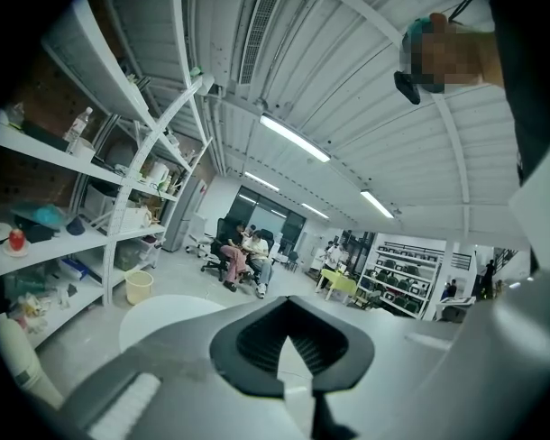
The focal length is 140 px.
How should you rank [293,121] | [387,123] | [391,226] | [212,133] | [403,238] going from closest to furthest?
[387,123] → [293,121] → [212,133] → [391,226] → [403,238]

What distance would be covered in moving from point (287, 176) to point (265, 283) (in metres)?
2.982

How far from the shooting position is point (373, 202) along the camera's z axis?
235.6 cm

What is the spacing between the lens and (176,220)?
214.9 cm

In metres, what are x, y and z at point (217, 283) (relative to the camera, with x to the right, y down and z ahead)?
(-0.902, 0.982, 1.926)

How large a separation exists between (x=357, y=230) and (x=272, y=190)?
332.3 centimetres

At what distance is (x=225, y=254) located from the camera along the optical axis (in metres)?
2.135

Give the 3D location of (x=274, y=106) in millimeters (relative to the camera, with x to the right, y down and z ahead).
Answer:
(-26, -1731, 1761)

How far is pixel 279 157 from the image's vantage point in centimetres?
310.5

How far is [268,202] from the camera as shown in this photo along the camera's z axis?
4752mm

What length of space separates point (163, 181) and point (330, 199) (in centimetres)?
405.5

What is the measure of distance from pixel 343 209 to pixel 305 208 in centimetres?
129.3

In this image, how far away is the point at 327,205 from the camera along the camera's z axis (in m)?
4.470

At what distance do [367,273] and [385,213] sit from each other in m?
1.845

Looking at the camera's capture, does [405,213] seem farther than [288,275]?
No

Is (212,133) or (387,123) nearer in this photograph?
(387,123)

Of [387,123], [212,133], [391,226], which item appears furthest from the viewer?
[391,226]

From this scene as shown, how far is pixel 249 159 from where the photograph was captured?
364.3 centimetres

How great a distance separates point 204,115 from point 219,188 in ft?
10.207

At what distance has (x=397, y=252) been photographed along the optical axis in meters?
2.851

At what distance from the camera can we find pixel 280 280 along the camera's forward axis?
10.954 ft

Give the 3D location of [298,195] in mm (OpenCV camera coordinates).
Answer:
(744, -781, 4196)
